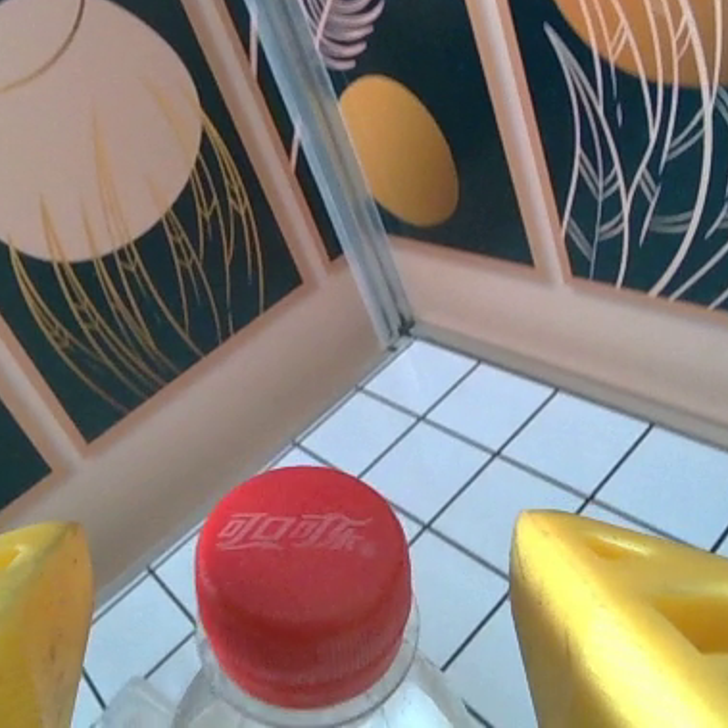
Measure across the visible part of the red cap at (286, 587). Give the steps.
Real size ≈ 2.8 cm
Edge pixels: (196, 587), (410, 587)
Apparent size = 410 - 196 = 214 px
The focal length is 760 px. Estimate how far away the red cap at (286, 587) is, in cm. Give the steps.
Depth = focal length * real size / apparent size = 760 * 2.8 / 214 = 9.9 cm
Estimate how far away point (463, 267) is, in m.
0.83
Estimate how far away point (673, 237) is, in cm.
59.7
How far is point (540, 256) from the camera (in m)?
0.73
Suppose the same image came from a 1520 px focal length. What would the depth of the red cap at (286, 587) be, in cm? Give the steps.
Depth = focal length * real size / apparent size = 1520 * 2.8 / 214 = 19.9 cm
